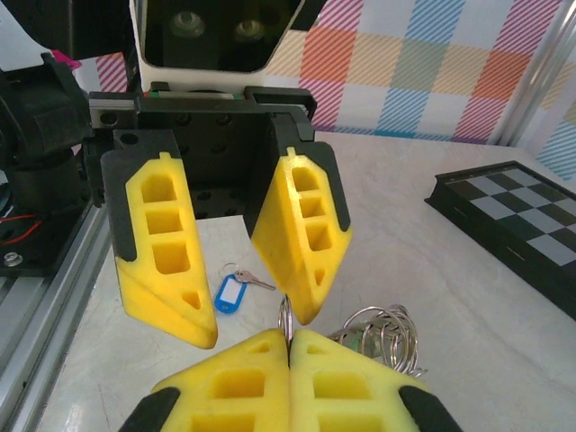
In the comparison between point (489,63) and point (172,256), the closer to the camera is point (172,256).
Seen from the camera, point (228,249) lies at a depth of 38 cm.
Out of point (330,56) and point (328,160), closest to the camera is point (328,160).
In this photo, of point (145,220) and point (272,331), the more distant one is point (145,220).
